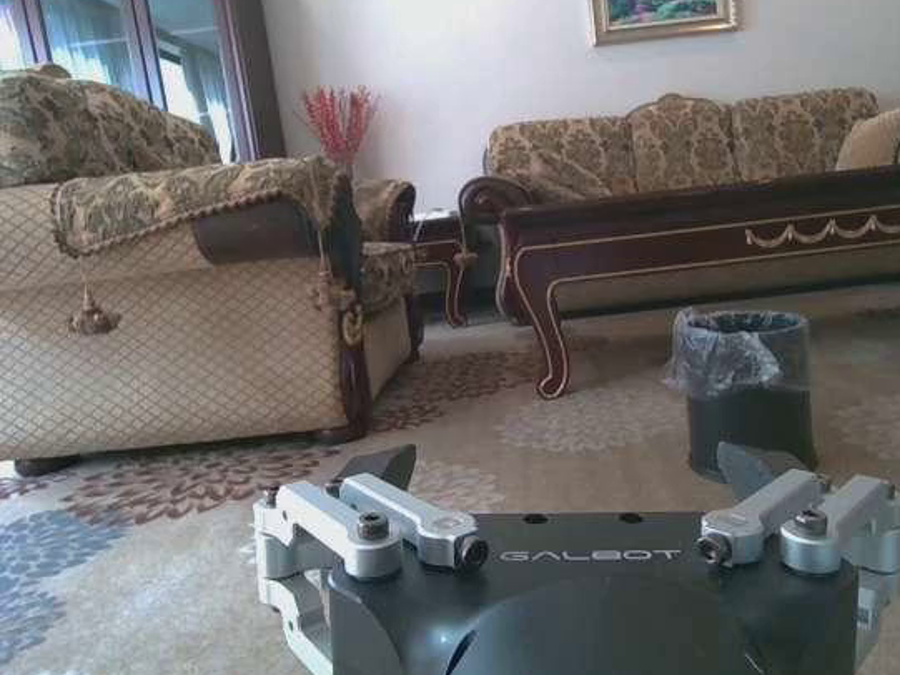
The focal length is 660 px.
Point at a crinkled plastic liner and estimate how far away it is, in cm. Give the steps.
Position in the image: (726, 351)
Edge pixels: (672, 353), (806, 353)
Span in pixels = 806 − 672 = 134 px
Actual span ≈ 22.1 cm
Depth = focal length × actual span ÷ span in pixels = 660 × 22.1 ÷ 134 = 108.9 cm
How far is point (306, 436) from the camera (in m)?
1.637
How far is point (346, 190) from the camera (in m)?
1.441
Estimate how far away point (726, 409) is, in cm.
109.8
